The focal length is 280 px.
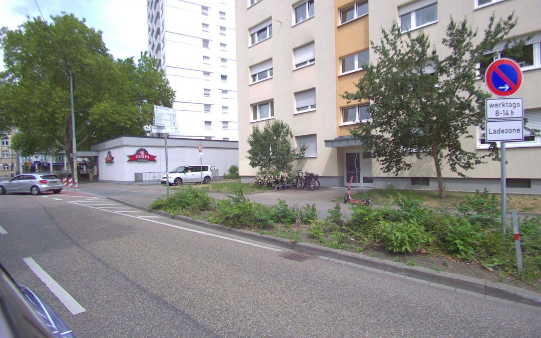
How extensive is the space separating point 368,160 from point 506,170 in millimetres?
5891

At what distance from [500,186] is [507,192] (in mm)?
292

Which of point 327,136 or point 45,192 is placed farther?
point 45,192

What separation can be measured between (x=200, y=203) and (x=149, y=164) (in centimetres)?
1977

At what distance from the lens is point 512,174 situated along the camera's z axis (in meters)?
10.6

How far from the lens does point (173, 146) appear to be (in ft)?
95.1

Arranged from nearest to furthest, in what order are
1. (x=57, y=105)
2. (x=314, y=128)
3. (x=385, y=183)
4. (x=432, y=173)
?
(x=432, y=173) → (x=385, y=183) → (x=314, y=128) → (x=57, y=105)

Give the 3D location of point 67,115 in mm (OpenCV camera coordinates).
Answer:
(-19370, -4990, 27424)

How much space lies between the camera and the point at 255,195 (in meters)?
14.9

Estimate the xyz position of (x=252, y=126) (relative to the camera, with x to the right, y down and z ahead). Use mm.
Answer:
(-1035, -2976, 20922)

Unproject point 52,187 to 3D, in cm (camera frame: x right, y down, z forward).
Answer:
(-1443, 128, 1899)

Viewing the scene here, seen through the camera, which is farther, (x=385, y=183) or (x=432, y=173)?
(x=385, y=183)

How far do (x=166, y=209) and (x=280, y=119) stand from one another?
10.9 metres

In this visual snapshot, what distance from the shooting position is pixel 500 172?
10.9 m

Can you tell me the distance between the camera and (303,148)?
17475 mm

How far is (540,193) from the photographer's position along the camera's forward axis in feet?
33.4

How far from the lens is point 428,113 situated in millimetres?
9726

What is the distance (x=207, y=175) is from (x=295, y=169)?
10.6 meters

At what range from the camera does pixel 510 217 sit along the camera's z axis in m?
7.55

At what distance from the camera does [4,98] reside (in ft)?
81.8

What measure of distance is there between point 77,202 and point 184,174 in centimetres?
893

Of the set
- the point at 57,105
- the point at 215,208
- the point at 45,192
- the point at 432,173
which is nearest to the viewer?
the point at 215,208

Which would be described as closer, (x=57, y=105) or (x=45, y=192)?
(x=45, y=192)
